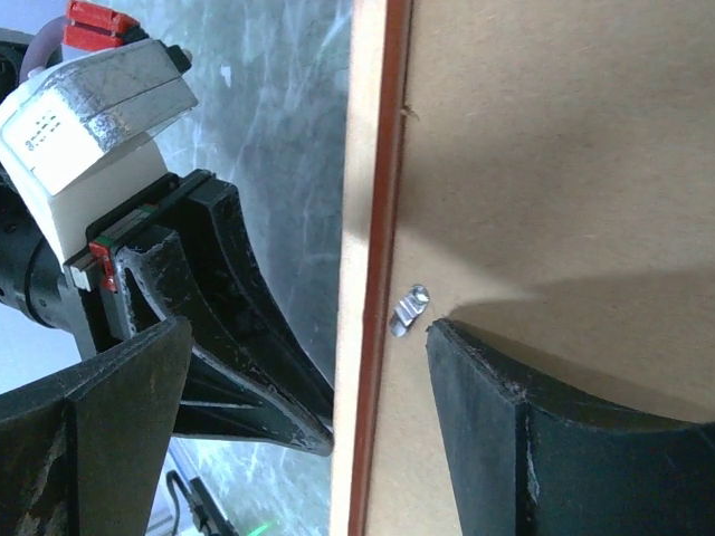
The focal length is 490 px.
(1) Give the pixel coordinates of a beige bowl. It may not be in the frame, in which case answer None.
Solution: None
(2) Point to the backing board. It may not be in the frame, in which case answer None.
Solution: (604,145)
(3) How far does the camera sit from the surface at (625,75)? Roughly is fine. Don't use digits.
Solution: Ninety-eight millimetres
